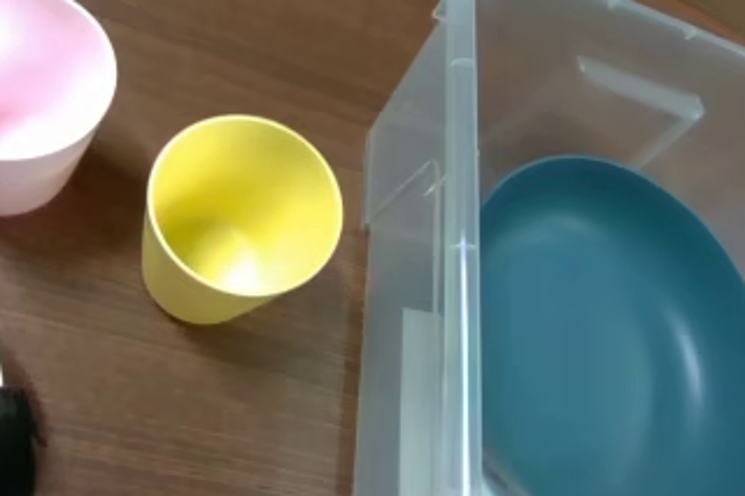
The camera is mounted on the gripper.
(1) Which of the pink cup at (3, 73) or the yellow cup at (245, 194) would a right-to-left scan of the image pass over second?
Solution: the pink cup
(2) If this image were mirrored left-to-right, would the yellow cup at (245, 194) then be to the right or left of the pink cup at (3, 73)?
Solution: left
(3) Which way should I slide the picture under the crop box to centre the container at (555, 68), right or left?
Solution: left
